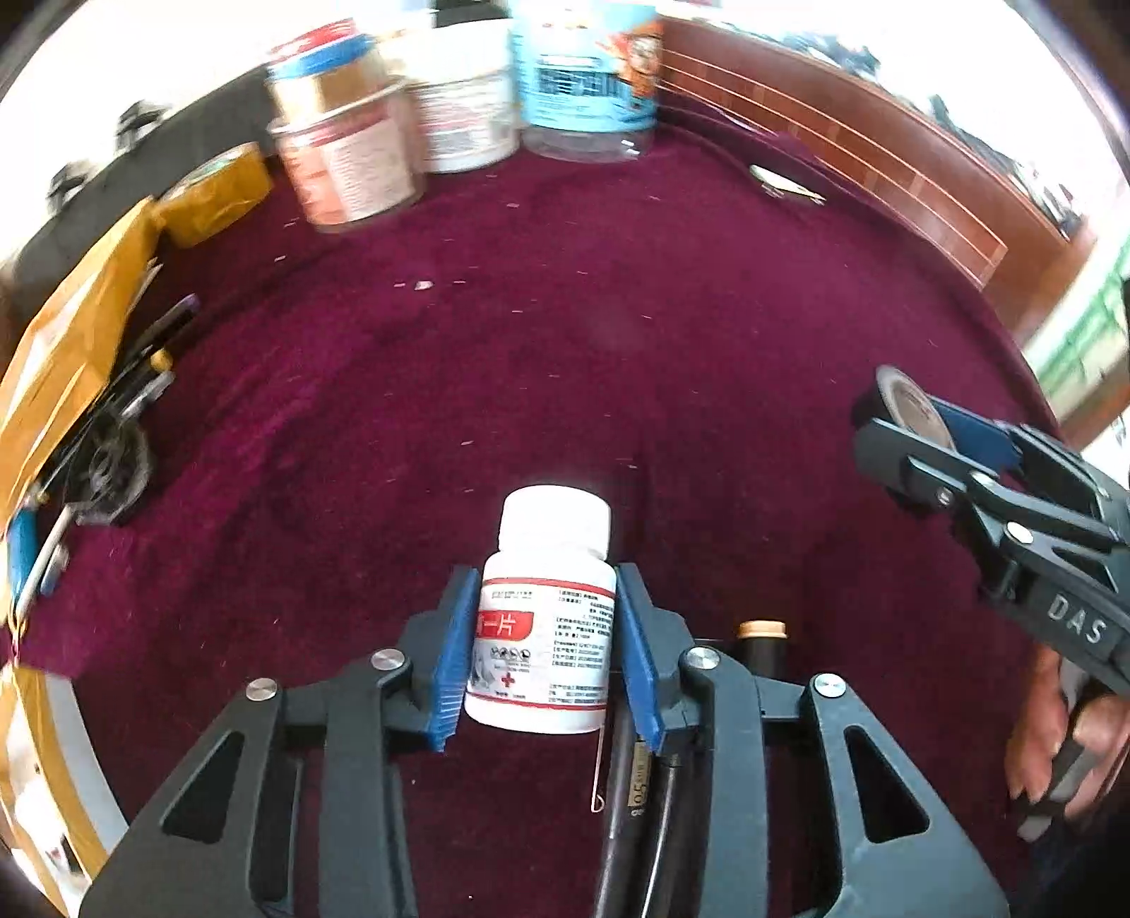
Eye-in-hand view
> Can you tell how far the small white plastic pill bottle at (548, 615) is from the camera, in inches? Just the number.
3.6
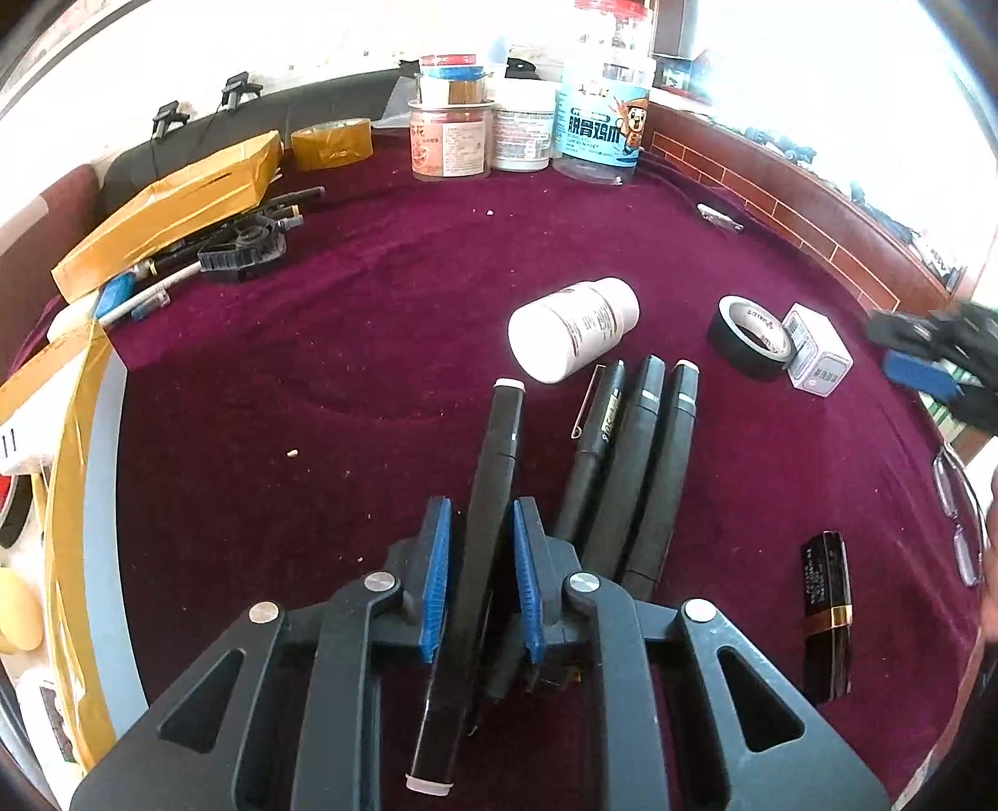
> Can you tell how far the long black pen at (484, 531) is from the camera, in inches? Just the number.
4.2
